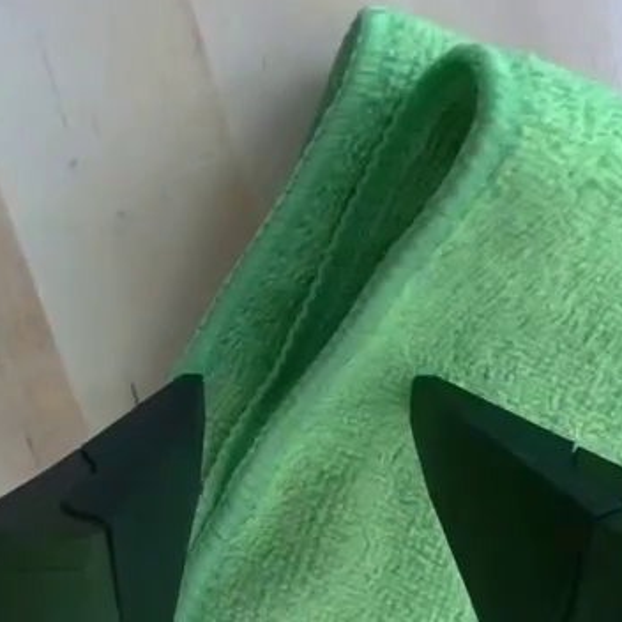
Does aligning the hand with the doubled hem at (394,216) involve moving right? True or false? true
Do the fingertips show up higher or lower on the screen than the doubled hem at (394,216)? lower
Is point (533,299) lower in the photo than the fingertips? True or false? false
